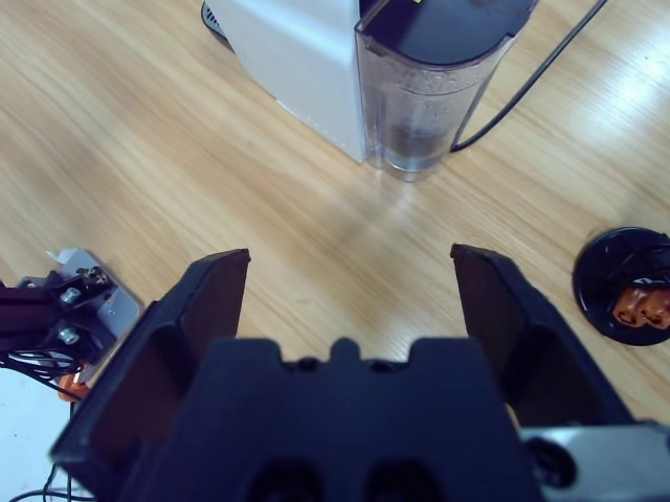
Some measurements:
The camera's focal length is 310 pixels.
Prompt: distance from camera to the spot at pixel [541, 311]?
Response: That's 7.6 cm.

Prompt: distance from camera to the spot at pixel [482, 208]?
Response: That's 31.7 cm.

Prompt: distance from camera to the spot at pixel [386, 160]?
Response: That's 30.7 cm.

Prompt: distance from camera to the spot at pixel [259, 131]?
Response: That's 35.2 cm.

